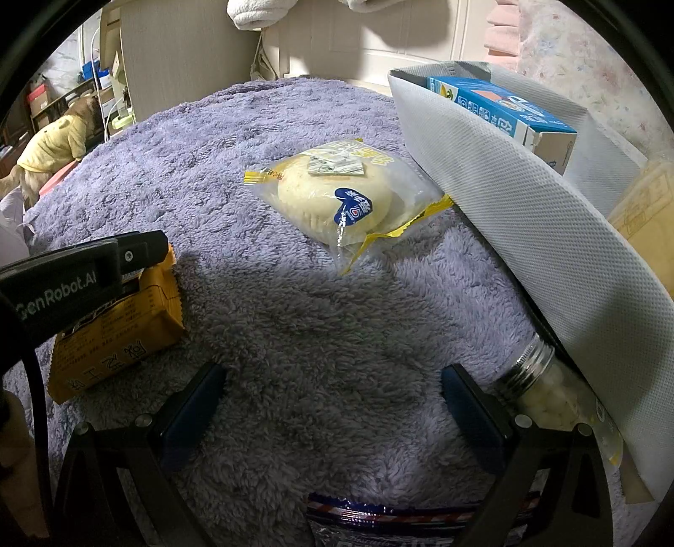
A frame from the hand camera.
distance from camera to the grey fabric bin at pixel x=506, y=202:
9.0 centimetres
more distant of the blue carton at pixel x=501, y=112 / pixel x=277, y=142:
Pixel x=277, y=142
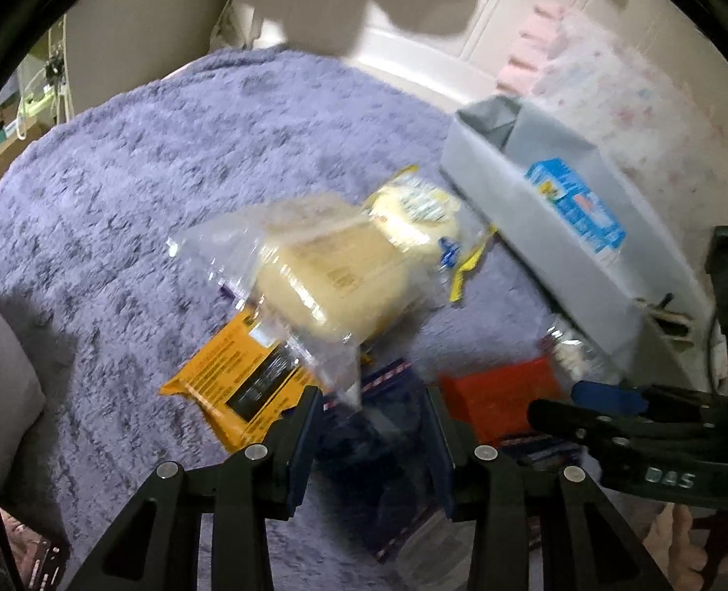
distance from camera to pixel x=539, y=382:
18.3 centimetres
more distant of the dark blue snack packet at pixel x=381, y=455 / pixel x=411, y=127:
Pixel x=411, y=127
